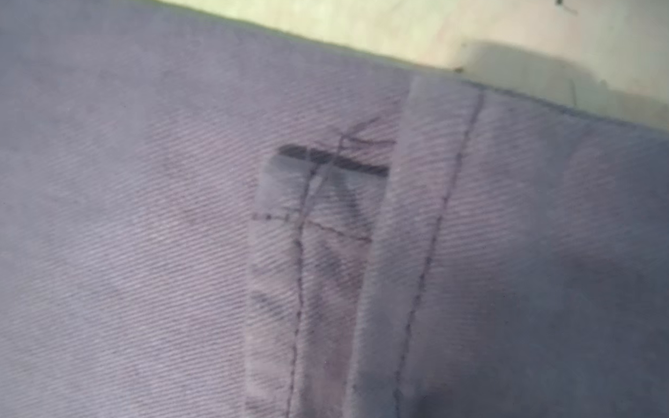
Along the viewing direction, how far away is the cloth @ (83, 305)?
11.1 centimeters
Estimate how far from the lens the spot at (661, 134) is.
7.5 centimeters
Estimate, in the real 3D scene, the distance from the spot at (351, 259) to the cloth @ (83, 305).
7.9 centimeters
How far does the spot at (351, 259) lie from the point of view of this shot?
9.1 centimeters
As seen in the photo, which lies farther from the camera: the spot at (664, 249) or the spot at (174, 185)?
the spot at (174, 185)
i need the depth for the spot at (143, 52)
11.1 centimeters
